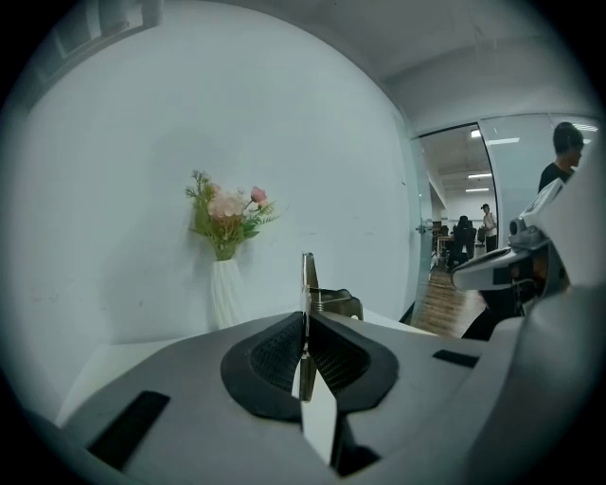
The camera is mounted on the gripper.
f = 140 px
Checking: how far is pixel (290, 291) from my camera right now (m)?
0.462
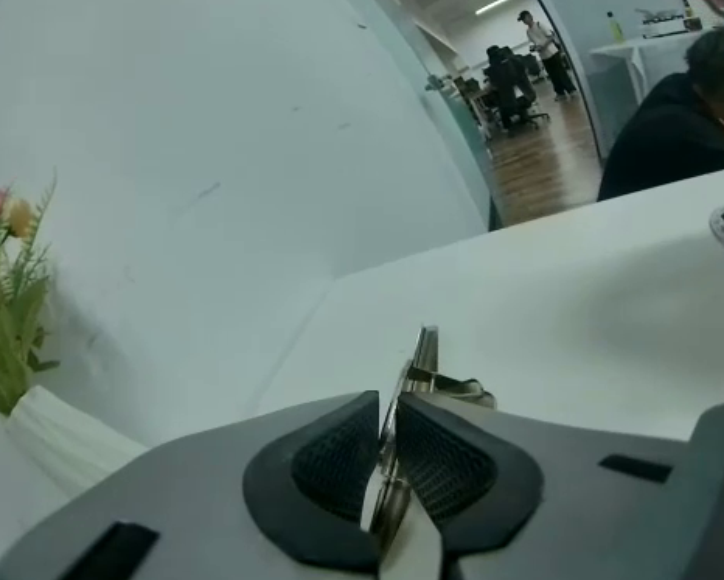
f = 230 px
Checking: how far is pixel (446, 125) from my camera right now (m)?
1.082
